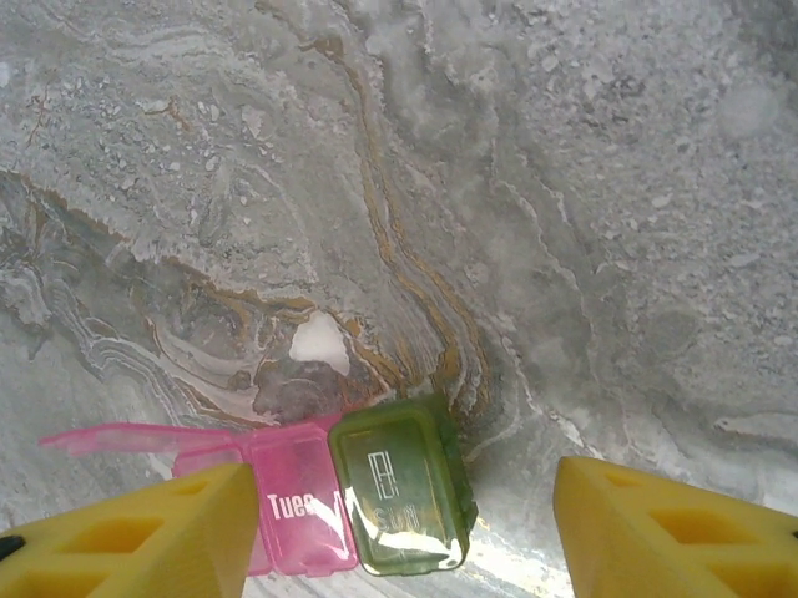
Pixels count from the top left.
For the slowest grab of the pink lid seen at (125, 439), should the gripper parked at the right or left edge of the picture be used?
a: left
b: right
b
Does the right half of the photo contain less or more of the pink lid seen at (125, 439) than the left half?
a: more
b: less
b
